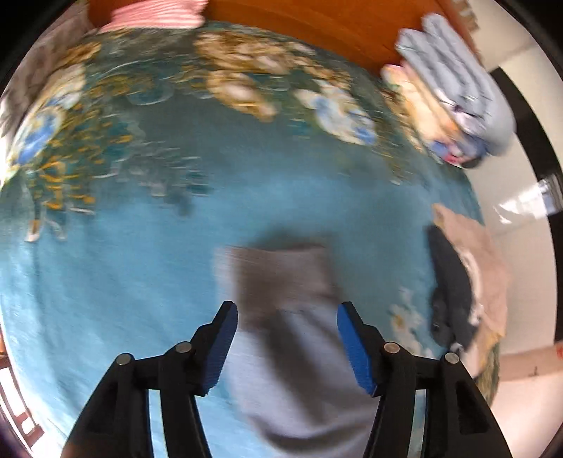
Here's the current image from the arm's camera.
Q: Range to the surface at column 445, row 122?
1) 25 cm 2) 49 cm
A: 2)
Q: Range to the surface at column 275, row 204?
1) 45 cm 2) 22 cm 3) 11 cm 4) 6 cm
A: 2)
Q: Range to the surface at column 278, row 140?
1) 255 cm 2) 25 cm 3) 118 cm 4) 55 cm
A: 2)
